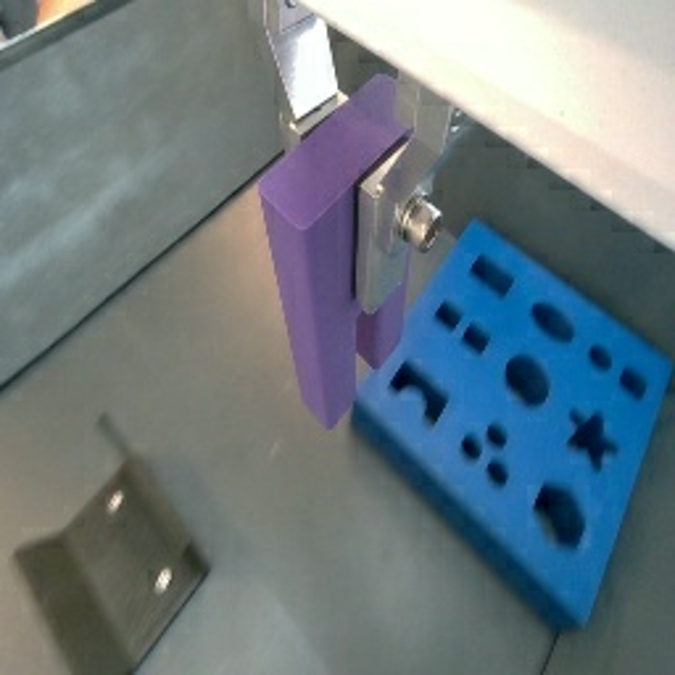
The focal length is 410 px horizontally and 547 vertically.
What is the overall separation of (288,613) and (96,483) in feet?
0.692

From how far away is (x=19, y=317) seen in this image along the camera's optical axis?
44.3 cm

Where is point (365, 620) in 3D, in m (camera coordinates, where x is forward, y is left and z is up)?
(0.356, -0.031, -0.185)

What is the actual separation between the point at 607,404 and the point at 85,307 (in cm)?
56.1

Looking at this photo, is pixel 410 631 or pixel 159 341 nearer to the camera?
pixel 410 631

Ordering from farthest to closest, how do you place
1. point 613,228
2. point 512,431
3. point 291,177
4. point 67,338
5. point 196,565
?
point 67,338 → point 613,228 → point 512,431 → point 196,565 → point 291,177

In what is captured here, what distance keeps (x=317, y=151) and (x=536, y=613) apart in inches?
14.64

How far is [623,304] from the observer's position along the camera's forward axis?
0.436 meters

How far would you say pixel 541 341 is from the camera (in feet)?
1.368

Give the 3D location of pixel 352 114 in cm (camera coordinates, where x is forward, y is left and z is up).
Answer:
(12.9, -0.7, 5.2)

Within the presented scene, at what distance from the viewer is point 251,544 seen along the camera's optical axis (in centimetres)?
38.1

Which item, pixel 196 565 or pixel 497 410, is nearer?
pixel 196 565

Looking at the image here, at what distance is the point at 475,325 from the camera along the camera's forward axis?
42.4 centimetres

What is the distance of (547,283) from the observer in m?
0.447

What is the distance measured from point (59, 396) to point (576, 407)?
1.727 feet

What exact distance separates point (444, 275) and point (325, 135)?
0.347m

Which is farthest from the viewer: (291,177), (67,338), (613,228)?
(67,338)

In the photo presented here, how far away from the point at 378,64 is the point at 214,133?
8.80 inches

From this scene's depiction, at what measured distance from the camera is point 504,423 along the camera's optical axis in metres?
0.379

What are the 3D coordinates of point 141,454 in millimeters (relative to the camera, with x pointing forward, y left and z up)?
(413, 191, -89)

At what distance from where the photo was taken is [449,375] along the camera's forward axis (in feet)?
1.309

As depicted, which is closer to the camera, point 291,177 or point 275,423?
point 291,177

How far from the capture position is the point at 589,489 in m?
0.355
